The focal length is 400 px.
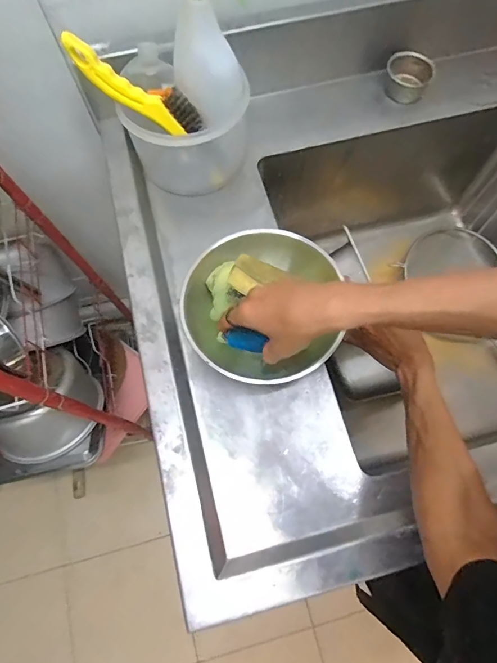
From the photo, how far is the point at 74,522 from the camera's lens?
1.272 meters

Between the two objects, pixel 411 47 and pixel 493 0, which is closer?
pixel 493 0

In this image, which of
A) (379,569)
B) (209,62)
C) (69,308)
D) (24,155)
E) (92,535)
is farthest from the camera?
(92,535)

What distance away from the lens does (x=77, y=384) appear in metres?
0.890

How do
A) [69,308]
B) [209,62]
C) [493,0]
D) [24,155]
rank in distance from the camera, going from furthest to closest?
[69,308]
[24,155]
[493,0]
[209,62]

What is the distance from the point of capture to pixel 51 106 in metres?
0.731

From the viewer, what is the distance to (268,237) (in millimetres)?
518

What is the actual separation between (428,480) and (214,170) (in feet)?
1.661

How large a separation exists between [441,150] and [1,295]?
869mm

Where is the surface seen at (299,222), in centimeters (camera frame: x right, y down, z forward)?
(12.3, -26.2, 96.0)

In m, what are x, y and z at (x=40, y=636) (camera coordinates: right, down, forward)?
(-0.676, 0.991, 1.307)

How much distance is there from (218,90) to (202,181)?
0.409 feet

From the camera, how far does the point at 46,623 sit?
132.9 cm

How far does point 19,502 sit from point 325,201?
58.78 inches

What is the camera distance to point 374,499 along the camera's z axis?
1.517ft

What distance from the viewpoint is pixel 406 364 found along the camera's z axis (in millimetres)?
469

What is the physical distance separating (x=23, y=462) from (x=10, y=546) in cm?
79.1

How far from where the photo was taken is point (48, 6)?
57.6 centimetres

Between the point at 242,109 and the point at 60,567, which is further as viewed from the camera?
the point at 60,567

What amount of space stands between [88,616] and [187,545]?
4.264 ft

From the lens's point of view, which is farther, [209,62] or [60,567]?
[60,567]

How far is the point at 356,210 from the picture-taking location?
928mm

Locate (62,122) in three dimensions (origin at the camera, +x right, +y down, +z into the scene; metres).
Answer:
(-0.352, -0.395, 0.759)
